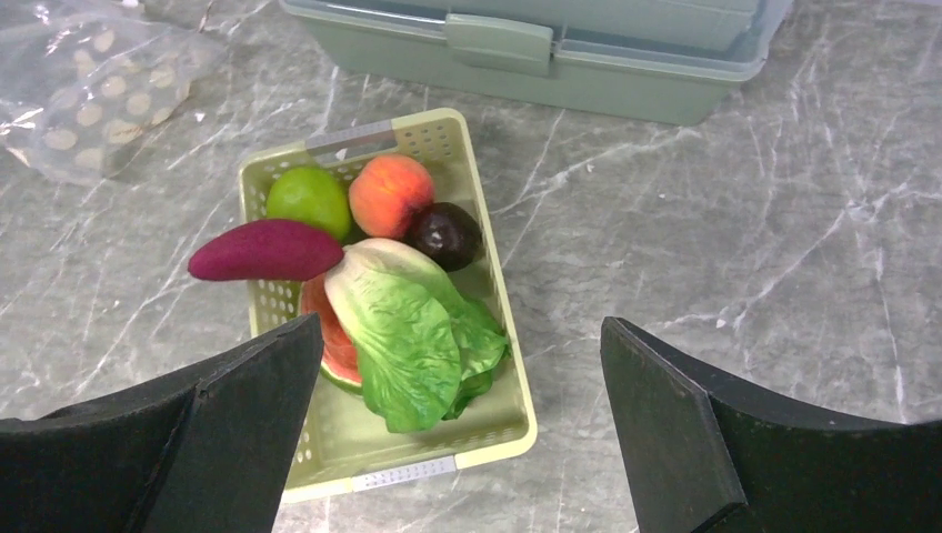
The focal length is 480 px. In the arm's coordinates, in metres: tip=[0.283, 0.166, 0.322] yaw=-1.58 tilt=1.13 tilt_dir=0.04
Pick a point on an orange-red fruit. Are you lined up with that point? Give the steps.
Orange-red fruit: pixel (393, 188)
Spot straight below the gripper: (508, 369)
Error right in the picture ~ -0.095 m
Error up in the picture ~ 0.153 m
Picture right, in the arm's axes = (cos(yaw), sin(yaw)) = (cos(-1.58), sin(-1.58)) = (-0.009, -1.000)
Picture up, in the arm's axes = (-sin(yaw), cos(yaw)) = (1.000, -0.009)
Move = error right * picture right + error up * picture up = -0.095 * (-0.009, -1.000) + 0.153 * (1.000, -0.009) = (0.154, 0.094) m
Target = tip + move = (0.283, 0.166) + (0.154, 0.094) = (0.437, 0.260) m
Length of the move = sqrt(0.154**2 + 0.094**2) = 0.180 m
Lined up (within 0.02 m)? 0.180 >= 0.02, so no
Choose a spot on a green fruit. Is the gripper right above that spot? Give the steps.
Green fruit: pixel (306, 200)
Spot straight below the gripper: (508, 369)
Error right in the picture ~ -0.171 m
Error up in the picture ~ 0.142 m
Picture right, in the arm's axes = (cos(yaw), sin(yaw)) = (cos(-1.58), sin(-1.58)) = (-0.009, -1.000)
Picture up, in the arm's axes = (-sin(yaw), cos(yaw)) = (1.000, -0.009)
Move = error right * picture right + error up * picture up = -0.171 * (-0.009, -1.000) + 0.142 * (1.000, -0.009) = (0.144, 0.170) m
Target = tip + move = (0.283, 0.166) + (0.144, 0.170) = (0.427, 0.336) m
Length of the move = sqrt(0.144**2 + 0.170**2) = 0.223 m
Lined up (within 0.02 m)? 0.223 >= 0.02, so no
